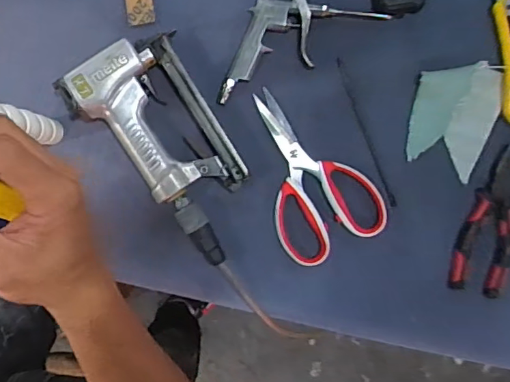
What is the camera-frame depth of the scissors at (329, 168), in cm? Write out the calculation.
Opposite edges: (253, 94), (330, 245)
Actual size across the view ~ 18.0 cm
Size in the image = sqrt((330 - 253)**2 + (245 - 94)**2) = 169 px
Focal length ~ 510 px
Depth = focal length * actual size / size in the image = 510 * 18.0 / 169 = 54.3 cm
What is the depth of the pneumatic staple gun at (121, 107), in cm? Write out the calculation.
Opposite edges: (102, 49), (225, 260)
Actual size across the view ~ 25.9 cm
Size in the image = sqrt((225 - 102)**2 + (260 - 49)**2) = 244 px
Depth = focal length * actual size / size in the image = 510 * 25.9 / 244 = 54.1 cm
